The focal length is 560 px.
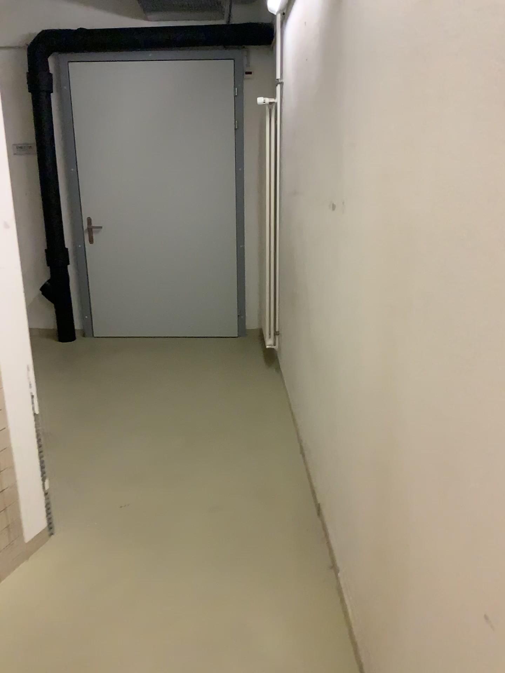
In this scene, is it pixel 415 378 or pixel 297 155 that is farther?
pixel 297 155

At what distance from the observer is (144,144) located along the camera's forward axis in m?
4.69

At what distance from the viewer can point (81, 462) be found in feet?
9.57

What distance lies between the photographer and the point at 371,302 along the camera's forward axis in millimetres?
1466

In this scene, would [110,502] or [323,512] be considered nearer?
[323,512]

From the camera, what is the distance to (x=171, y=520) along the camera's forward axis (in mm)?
2422

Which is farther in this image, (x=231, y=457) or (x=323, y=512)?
(x=231, y=457)

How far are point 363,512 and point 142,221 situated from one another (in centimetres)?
381

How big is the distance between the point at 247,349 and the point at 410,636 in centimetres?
364

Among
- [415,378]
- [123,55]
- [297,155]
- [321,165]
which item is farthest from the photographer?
[123,55]

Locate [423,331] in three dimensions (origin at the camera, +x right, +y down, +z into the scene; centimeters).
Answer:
(33, 0, 108)

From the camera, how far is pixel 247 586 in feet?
6.70

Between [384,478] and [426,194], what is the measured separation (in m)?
0.69

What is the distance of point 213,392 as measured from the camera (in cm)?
388

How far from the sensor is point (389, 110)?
1276 millimetres

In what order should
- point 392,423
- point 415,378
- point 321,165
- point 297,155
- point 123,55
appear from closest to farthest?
point 415,378 < point 392,423 < point 321,165 < point 297,155 < point 123,55

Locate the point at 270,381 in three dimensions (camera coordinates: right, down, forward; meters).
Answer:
(0.14, 0.38, 4.06)

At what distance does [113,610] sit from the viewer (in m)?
1.92

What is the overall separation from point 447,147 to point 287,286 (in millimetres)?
2514

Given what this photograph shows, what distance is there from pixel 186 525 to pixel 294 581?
546 millimetres

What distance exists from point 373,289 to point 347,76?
714mm

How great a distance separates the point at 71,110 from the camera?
15.2 ft

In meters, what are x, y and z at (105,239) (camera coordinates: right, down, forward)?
(-1.28, -0.79, 4.90)
